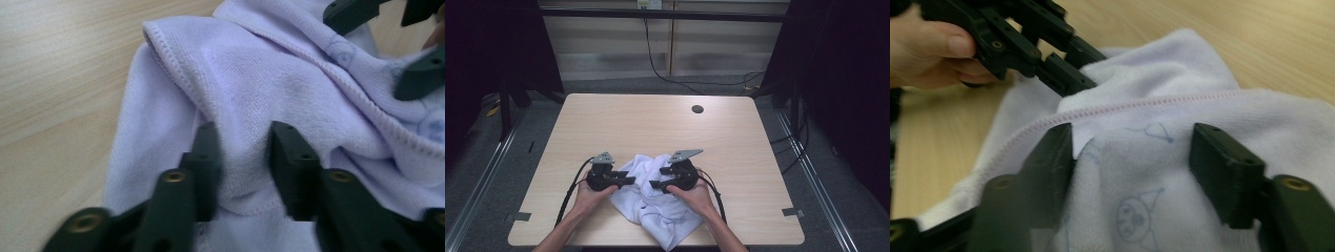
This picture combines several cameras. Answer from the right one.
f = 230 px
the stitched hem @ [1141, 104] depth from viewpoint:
0.113 m
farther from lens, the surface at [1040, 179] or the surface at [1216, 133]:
the surface at [1216, 133]
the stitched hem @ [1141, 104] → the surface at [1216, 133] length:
0.039 m
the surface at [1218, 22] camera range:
0.221 m
